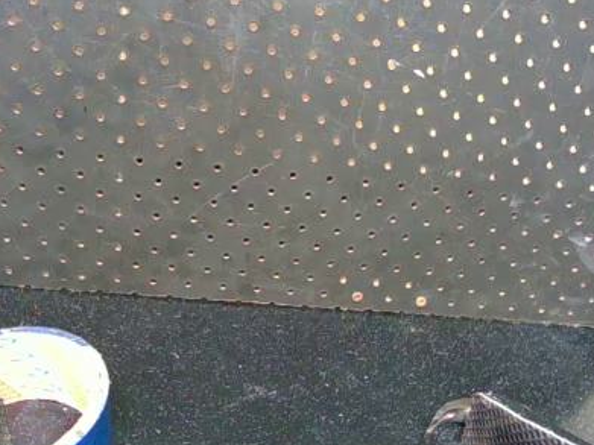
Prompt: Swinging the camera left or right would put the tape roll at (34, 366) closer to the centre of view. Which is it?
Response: left

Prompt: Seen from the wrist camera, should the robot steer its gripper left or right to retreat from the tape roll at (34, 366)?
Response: right

